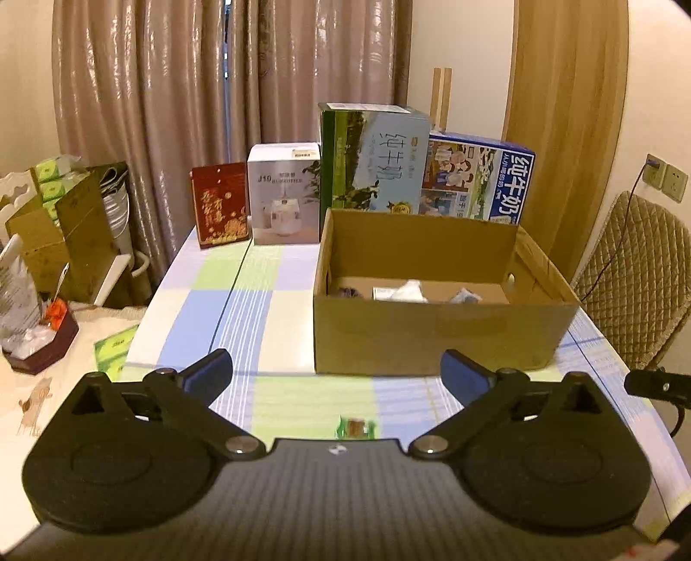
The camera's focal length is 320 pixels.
Question: Estimate how far the point at (362, 126) lies from the point at (406, 168) in the physical scene. [inches] Number only.
Answer: 4.7

Question: Estimate how far the point at (291, 167) lies from the point at (328, 264) in the physical scene. [inches] Number only.
Answer: 8.7

Question: Estimate how far the point at (62, 256) lies from the point at (594, 342) in the physical scene. [inches] Number only.
Answer: 55.5

Question: Depth check: is the point at (587, 198) in front of the point at (594, 342) from the camera's point of view? (yes/no)
Answer: No.

